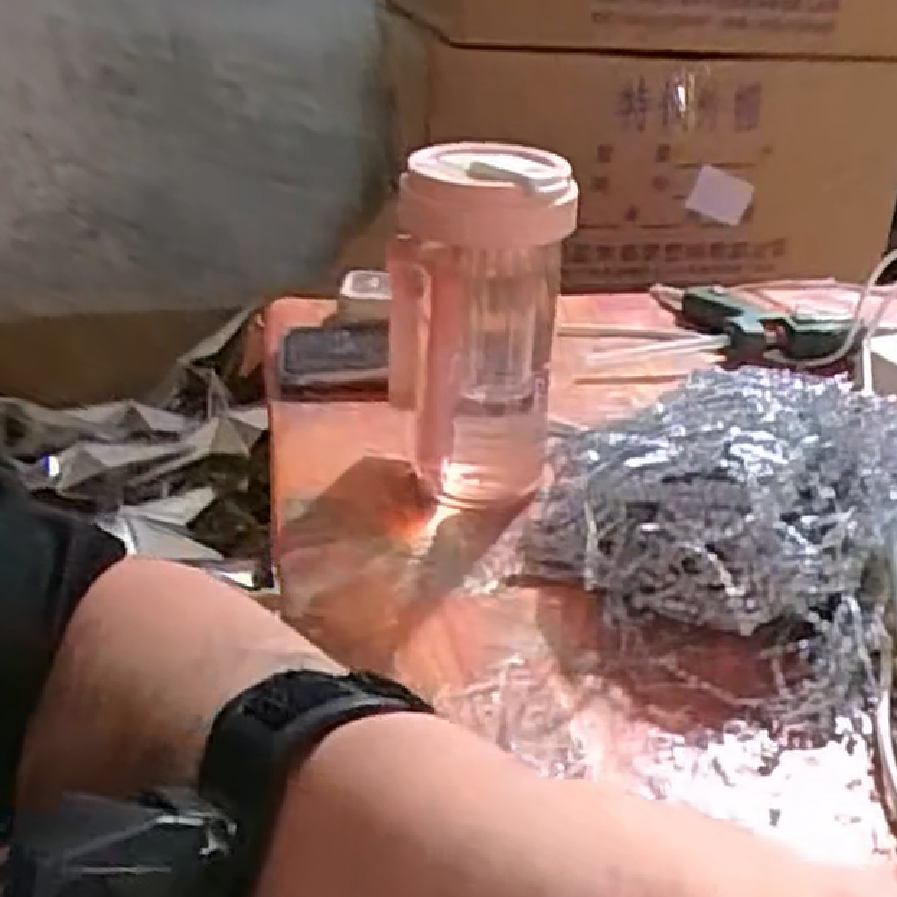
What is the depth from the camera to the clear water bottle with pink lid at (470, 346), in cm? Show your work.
Edges: (498, 143), (449, 506)
True size parallel to the image plane ≈ 19.3 cm
Size in pixels = sqrt((498 - 449)^2 + (506 - 143)^2) = 366 px
Focal length ≈ 1120 px
Distance = focal length * true size / size in pixels = 1120 * 19.3 / 366 = 59.1 cm
